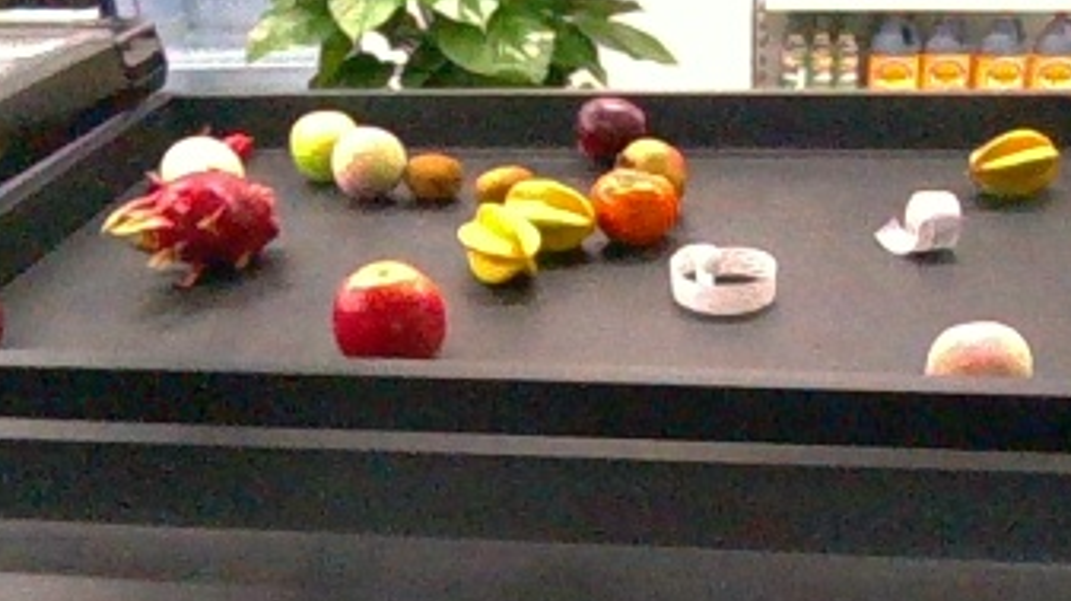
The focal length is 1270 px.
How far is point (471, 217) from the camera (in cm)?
137.7
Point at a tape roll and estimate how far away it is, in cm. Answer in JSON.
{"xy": [719, 281], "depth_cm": 116.7}
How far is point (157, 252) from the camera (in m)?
1.23
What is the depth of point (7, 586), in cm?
81.7
